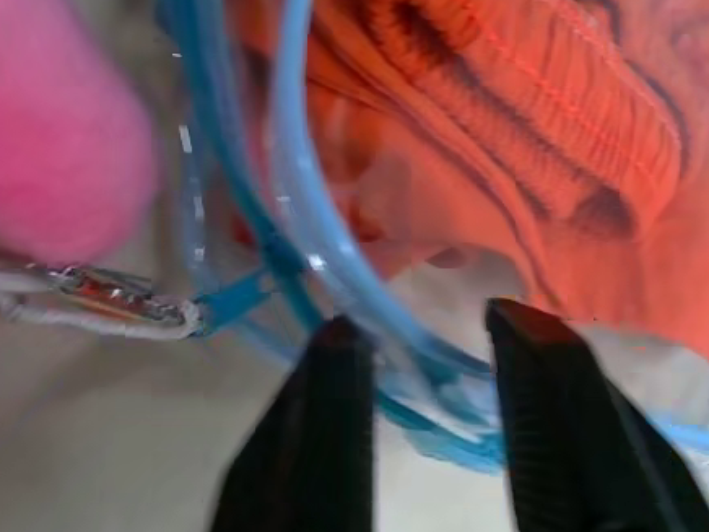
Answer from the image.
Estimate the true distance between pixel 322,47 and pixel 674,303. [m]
I get 0.110 metres.
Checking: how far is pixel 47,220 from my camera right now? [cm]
I'd say 8.4 centimetres.
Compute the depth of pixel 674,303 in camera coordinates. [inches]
Around 6.3 inches.
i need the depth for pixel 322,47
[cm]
Estimated at 11.7 centimetres.
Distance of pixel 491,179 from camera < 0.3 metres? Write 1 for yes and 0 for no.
1
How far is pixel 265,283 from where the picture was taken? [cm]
11.2 centimetres.
